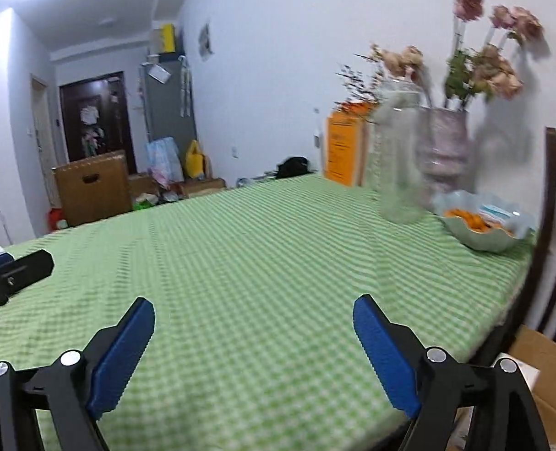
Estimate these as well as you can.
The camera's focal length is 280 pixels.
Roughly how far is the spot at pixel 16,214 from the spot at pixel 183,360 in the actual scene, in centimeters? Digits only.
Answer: 284.3
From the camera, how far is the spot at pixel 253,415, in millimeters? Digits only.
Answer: 196
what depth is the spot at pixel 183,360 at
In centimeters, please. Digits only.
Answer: 25.5
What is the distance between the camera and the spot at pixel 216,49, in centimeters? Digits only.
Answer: 184.8
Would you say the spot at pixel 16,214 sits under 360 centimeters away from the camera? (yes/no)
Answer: yes
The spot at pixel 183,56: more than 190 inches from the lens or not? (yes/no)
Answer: no
